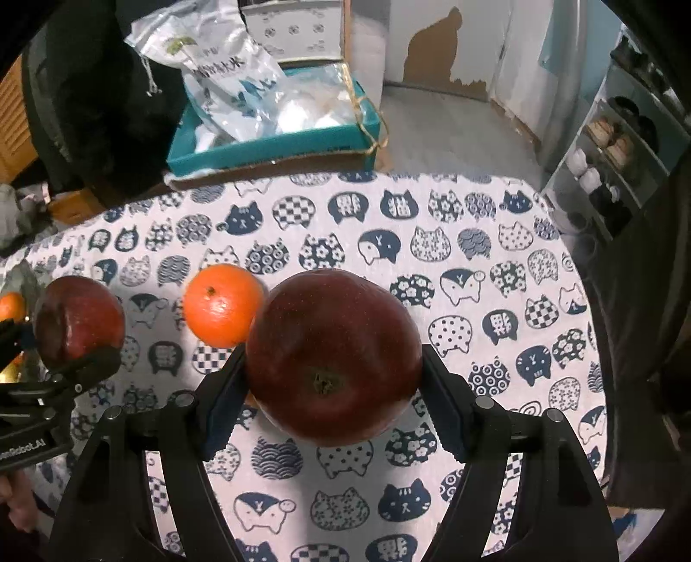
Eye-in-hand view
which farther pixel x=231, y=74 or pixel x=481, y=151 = pixel x=481, y=151
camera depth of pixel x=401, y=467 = 0.161 m
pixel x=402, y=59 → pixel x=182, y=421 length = 1.619 m
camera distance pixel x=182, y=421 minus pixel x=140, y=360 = -0.129 m
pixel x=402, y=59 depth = 1.033 m
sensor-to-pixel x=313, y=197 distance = 0.251 m
